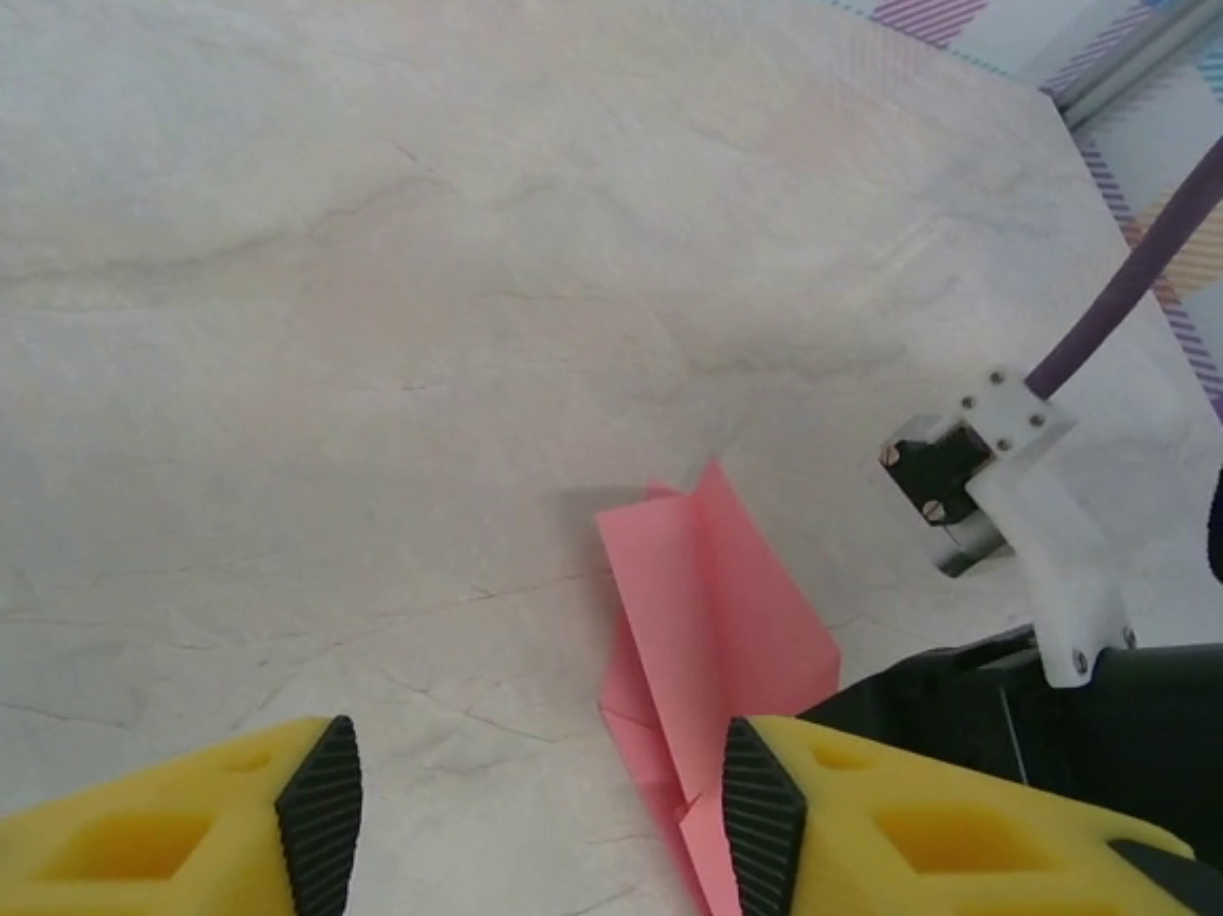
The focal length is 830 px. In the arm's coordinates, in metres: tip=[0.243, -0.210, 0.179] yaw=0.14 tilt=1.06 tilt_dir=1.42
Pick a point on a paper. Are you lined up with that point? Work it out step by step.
Paper: pixel (722, 639)
Spot straight below the gripper: (259, 864)
Gap right in the image ~ 0.151 m
Gap up in the image ~ 0.078 m
Image right, in the arm's axes = (cos(yaw), sin(yaw)) = (cos(0.14), sin(0.14)) = (0.990, 0.140)
Image up, in the arm's axes = (-sin(yaw), cos(yaw)) = (-0.140, 0.990)
Move = gap right * image right + gap up * image up = 0.151 * (0.990, 0.140) + 0.078 * (-0.140, 0.990) = (0.139, 0.098) m
New position = tip + move = (0.243, -0.210) + (0.139, 0.098) = (0.382, -0.112) m
Length of the move = sqrt(0.139**2 + 0.098**2) = 0.170 m
Lined up (within 0.02 m)? 0.170 >= 0.02, so no
